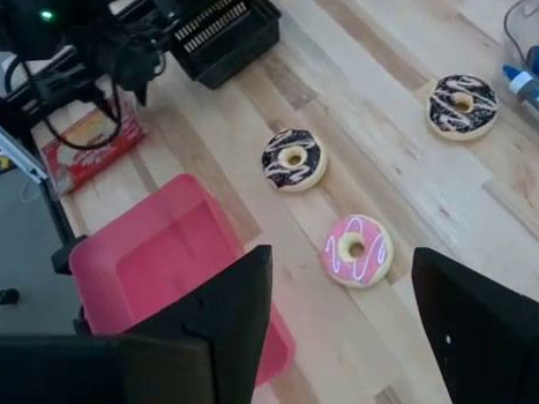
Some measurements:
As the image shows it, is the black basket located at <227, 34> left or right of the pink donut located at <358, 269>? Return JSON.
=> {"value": "left"}
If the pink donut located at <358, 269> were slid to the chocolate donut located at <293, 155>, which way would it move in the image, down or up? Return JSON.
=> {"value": "up"}
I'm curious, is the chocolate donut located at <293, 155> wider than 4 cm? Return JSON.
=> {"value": true}
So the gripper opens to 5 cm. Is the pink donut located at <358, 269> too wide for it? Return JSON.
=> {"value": true}
